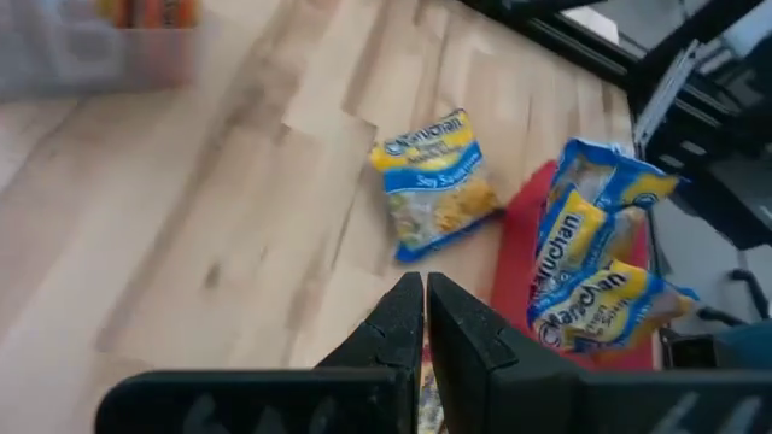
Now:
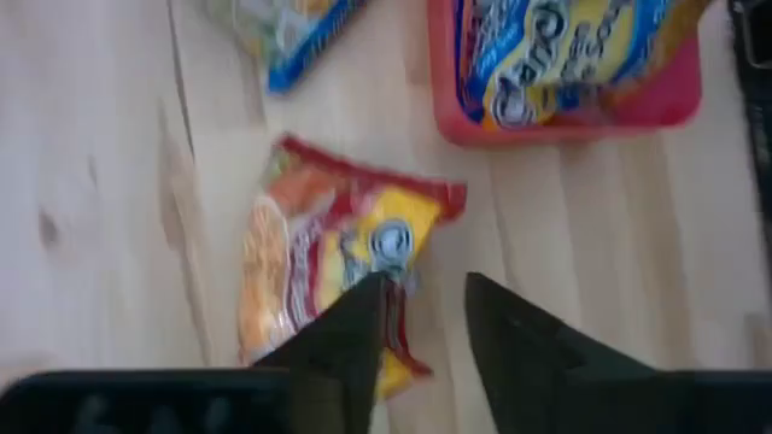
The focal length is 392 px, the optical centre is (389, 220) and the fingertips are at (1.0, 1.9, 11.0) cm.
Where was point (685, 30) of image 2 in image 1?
[648, 333]
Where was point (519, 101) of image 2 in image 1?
[555, 334]
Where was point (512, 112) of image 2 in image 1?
[548, 338]
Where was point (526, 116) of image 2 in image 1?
[556, 343]
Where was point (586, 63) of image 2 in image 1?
[600, 327]
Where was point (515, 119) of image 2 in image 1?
[550, 342]
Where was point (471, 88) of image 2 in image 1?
[528, 312]
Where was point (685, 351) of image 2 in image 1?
out of view
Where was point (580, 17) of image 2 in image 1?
[602, 302]
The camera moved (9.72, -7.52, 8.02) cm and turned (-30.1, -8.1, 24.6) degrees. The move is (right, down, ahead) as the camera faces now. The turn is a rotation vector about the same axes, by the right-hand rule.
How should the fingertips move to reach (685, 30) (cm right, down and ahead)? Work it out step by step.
Same point in image 1: (648, 333)
Lens distortion: small
With the camera's turn undone = (648, 333) rotated by (30.1, 8.1, -24.6) degrees = (739, -28)
Shift in y = -28 - 30 = -58 px
Pixels from centre = -28 - 220 = -248 px
Depth = (focal length * move down - pixels from centre * move ahead) / shift = (392 * (-7.52) - (-248) * 8.02) / (-58) = (-2947.84 - (-1988.96)) / (-58) = -958.88 / (-58) = 16.5 cm
Right of the camera ≈ 12.6 cm
Down from the camera ≈ -8.2 cm
Offset = (right, down, depth) - fingertips = (12.6, -8.2, 16.5) - (1.0, 1.9, 11.0) = (11.6, -10.1, 5.5) cm
Between the fingers? no
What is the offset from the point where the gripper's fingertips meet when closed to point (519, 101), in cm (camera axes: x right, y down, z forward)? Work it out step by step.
Same point in image 1: (555, 334)
Lens distortion: small
With the camera's turn undone = (555, 334) rotated by (30.1, 8.1, -24.6) degrees = (622, 26)
Shift in x = 622 - 519 = 103 px
Pixels from centre = 622 - 389 = 233 px
Depth = (focal length * move right - pixels from centre * move ahead) / shift = (392 * 9.72 - 233 * 8.02) / 103 = (3810.24 - 1868.66) / 103 = 1941.58 / 103 = 18.9 cm
Right of the camera = (x - centre x) * depth / focal length = (519 - 389) * 18.9 / 392 = 6.3 cm
Down from the camera = (y - centre y) * depth / focal length = (101 - 220) * 18.9 / 392 = -5.7 cm
Offset = (right, down, depth) - fingertips = (6.3, -5.7, 18.9) - (1.0, 1.9, 11.0) = (5.3, -7.6, 7.9) cm
Between the fingers? no
